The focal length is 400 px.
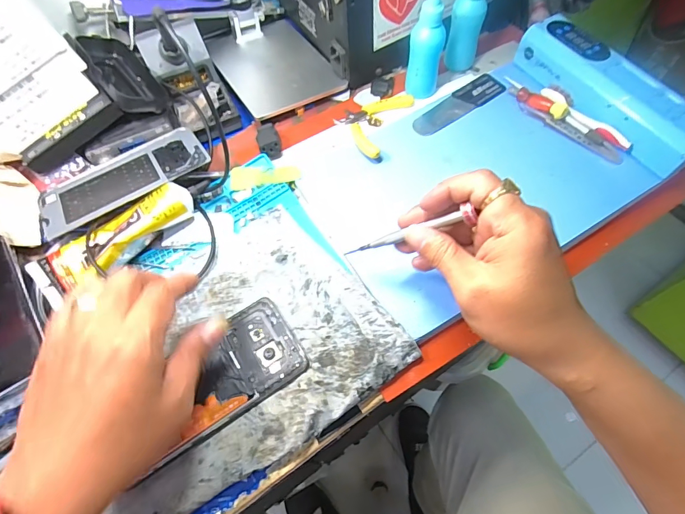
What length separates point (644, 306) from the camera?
42.85 inches

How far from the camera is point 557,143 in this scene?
1.333 ft

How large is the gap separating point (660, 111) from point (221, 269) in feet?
1.435

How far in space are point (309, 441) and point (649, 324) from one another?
117.9cm

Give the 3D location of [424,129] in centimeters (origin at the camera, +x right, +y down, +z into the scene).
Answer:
(8.9, -13.7, 43.0)

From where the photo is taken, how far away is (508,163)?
1.339 feet

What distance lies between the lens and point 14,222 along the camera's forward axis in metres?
0.376

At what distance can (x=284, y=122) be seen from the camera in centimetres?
44.8

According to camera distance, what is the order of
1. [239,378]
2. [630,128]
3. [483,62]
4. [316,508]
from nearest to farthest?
[239,378] → [630,128] → [483,62] → [316,508]

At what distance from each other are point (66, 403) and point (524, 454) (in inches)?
19.67

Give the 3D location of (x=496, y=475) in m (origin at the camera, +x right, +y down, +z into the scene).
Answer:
(0.190, 0.268, 0.488)

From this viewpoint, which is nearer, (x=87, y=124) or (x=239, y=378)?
(x=239, y=378)

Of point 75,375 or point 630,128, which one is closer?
point 75,375

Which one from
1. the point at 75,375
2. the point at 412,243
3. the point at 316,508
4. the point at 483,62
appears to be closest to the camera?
the point at 75,375

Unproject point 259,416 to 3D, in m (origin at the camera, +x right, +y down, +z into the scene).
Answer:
(-0.064, 0.122, 0.305)

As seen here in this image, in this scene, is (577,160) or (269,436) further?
(577,160)

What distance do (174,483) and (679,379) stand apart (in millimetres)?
1253

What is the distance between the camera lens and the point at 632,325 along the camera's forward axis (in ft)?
3.524

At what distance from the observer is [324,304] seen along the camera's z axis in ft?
1.132

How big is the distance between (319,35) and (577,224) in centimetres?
35.4

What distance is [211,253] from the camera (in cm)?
37.4

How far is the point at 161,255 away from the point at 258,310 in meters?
0.116

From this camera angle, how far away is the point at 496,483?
0.484m
